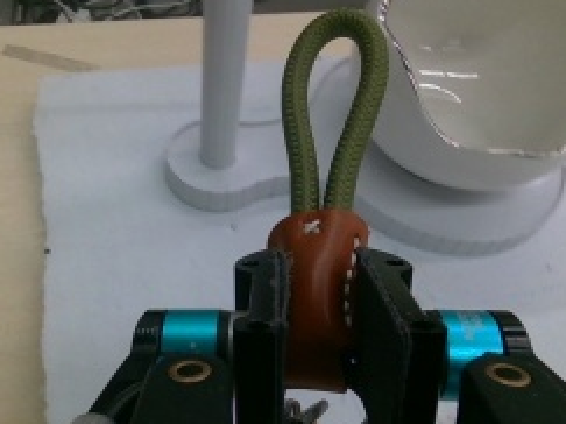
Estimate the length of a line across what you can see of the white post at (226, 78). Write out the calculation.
Actual size ≈ 1.7 cm
Opposite edges: (204, 78), (241, 79)
Size in pixels = √((241 - 204)² + (79 - 78)²) = 37 px
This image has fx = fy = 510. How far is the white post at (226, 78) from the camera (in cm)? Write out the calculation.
Depth = focal length · actual size / size in pixels = 510 · 1.7 / 37 = 23.4 cm
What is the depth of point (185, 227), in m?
0.277
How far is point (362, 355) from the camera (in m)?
0.103
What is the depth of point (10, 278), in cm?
26.8
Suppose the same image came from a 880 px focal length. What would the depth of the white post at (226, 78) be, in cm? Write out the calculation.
Depth = focal length · actual size / size in pixels = 880 · 1.7 / 37 = 40.4 cm
